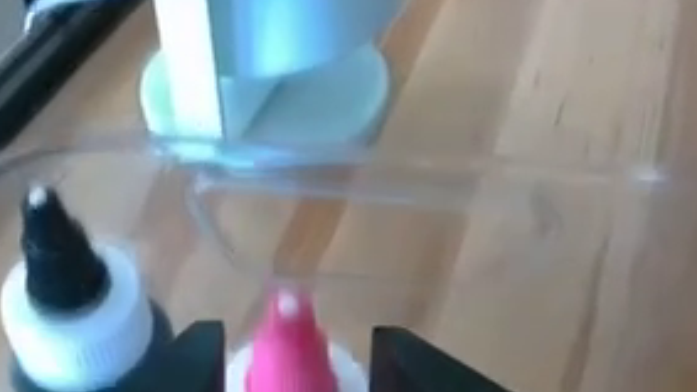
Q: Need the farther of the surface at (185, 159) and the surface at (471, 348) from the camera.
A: The surface at (185, 159)
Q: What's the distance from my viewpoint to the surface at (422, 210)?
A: 30.2cm
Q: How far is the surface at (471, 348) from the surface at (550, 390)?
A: 2.6cm
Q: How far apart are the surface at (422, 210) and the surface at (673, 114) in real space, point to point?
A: 11.7cm
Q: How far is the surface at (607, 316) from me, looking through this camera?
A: 27.0cm
